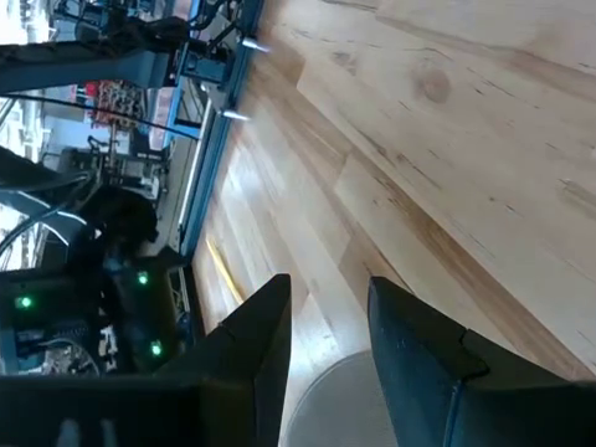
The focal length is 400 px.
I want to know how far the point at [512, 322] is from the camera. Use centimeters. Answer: The z-distance from the camera to the point at [512, 322] is 19.6 centimeters.
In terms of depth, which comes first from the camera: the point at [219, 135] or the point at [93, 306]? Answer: For the point at [219, 135] versus the point at [93, 306], closer to the camera is the point at [93, 306].
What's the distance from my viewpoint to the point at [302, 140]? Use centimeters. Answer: The camera depth at the point at [302, 140] is 42.3 centimeters.
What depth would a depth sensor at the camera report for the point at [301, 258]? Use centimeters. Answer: The distance from the camera to the point at [301, 258] is 39.6 centimeters.
